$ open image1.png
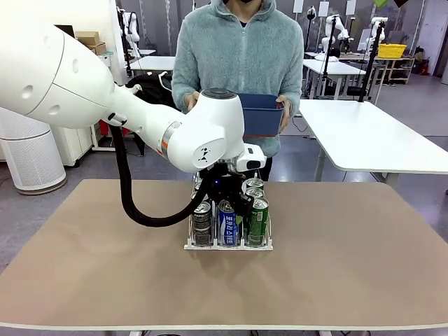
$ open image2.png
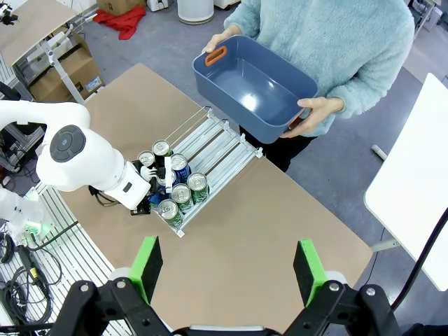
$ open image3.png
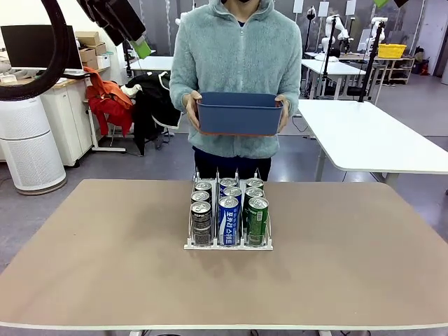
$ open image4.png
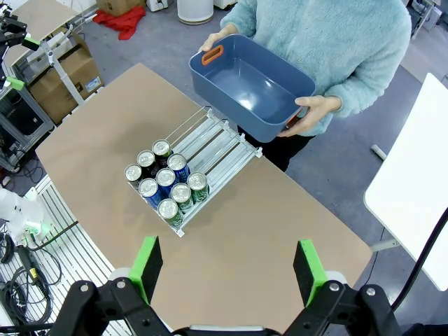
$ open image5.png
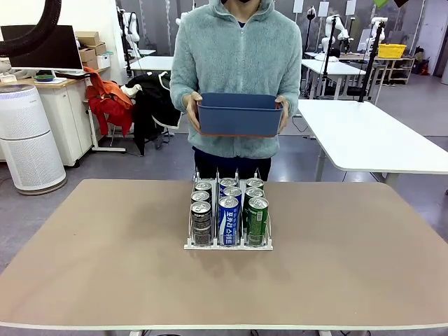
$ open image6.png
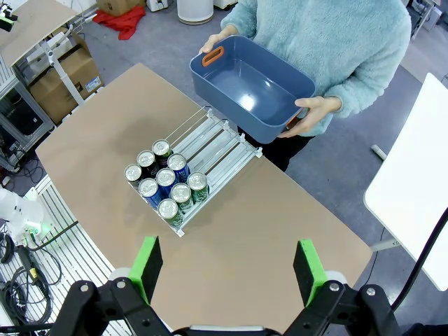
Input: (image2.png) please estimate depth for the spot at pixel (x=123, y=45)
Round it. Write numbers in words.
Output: Two hundred twenty-five centimetres.
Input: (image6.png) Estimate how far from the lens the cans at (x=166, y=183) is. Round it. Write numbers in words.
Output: Sixty-four centimetres.
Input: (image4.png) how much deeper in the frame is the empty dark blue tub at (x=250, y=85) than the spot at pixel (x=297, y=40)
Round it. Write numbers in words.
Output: Nine centimetres.
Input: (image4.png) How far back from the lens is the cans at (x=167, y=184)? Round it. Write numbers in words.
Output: Sixty-four centimetres.
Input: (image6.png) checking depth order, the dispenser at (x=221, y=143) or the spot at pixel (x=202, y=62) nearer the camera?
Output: The spot at pixel (x=202, y=62).
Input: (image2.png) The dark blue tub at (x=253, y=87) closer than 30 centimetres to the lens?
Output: No.
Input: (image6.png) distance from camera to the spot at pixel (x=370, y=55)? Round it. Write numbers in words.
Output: Fifty-one centimetres.
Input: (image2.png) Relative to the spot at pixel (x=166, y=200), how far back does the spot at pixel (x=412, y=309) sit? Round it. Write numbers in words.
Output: Eighty-one centimetres.
